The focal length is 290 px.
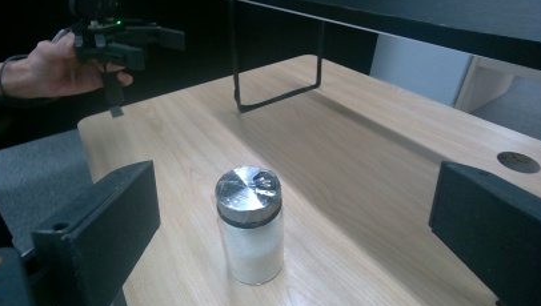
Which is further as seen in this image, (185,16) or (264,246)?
(185,16)

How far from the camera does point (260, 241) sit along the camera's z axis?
0.927 ft

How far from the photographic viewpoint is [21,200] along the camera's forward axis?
4.092 feet

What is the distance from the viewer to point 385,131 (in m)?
0.559

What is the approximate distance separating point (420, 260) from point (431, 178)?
0.514 ft

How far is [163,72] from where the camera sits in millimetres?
956

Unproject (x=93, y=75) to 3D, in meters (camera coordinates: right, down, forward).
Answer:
(-0.290, -0.128, 0.469)

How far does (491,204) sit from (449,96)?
72.29 inches

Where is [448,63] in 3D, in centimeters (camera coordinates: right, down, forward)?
(95.5, -48.3, 155.2)

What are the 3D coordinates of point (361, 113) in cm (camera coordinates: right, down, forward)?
(19.4, -8.3, 61.6)

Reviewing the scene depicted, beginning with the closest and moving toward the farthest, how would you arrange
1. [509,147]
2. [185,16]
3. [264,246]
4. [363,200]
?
[264,246] < [363,200] < [509,147] < [185,16]

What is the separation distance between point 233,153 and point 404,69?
1.632 meters

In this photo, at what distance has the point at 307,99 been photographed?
2.222 ft

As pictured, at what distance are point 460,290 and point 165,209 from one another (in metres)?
0.369

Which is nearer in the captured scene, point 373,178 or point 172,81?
point 373,178

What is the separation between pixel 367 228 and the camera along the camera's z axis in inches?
14.74

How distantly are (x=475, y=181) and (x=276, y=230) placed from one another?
0.761 ft

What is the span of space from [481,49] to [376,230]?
22.9 cm

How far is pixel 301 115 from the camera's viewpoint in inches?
24.25

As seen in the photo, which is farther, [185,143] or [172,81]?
[172,81]

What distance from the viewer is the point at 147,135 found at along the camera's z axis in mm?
569

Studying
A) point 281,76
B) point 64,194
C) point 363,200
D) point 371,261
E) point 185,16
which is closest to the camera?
point 371,261

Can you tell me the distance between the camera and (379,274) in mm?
322
